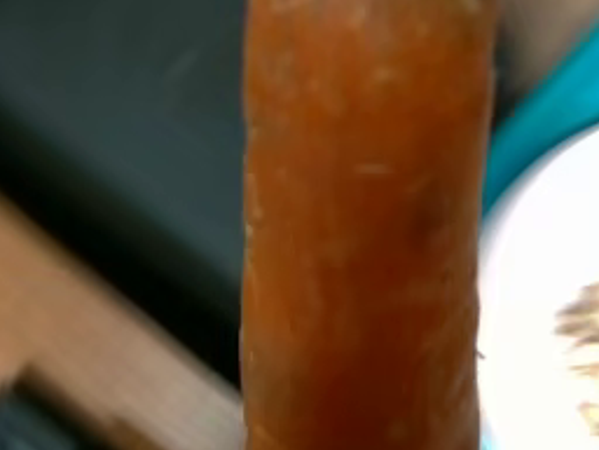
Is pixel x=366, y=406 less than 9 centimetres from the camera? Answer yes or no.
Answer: Yes
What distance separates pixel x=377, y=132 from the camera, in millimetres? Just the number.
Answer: 64
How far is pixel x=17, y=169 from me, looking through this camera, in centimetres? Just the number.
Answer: 37.8
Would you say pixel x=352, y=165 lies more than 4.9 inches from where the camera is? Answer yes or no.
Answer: No
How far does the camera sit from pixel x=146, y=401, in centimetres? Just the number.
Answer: 37.9
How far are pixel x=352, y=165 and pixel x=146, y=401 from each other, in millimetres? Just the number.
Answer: 337
